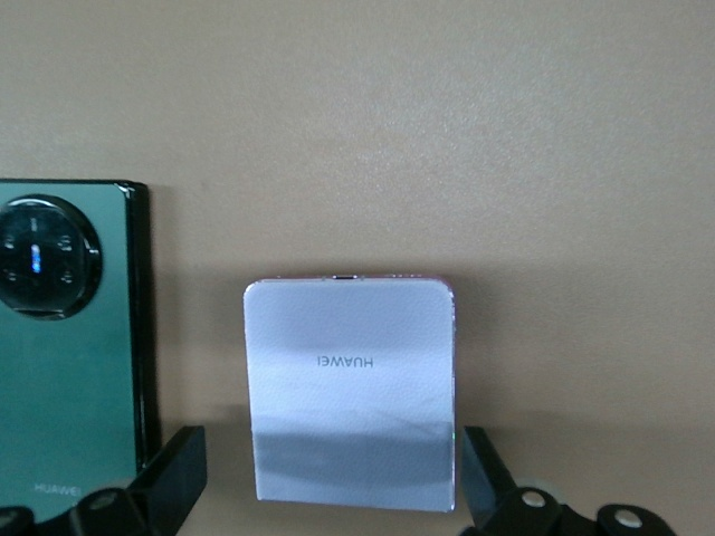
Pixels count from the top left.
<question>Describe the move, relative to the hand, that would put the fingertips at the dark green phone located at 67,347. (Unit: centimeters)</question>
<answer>10.3 centimeters left, 3.3 centimeters up and 0.4 centimeters forward</answer>
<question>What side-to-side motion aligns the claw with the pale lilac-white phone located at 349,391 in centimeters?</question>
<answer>0.6 centimeters right</answer>
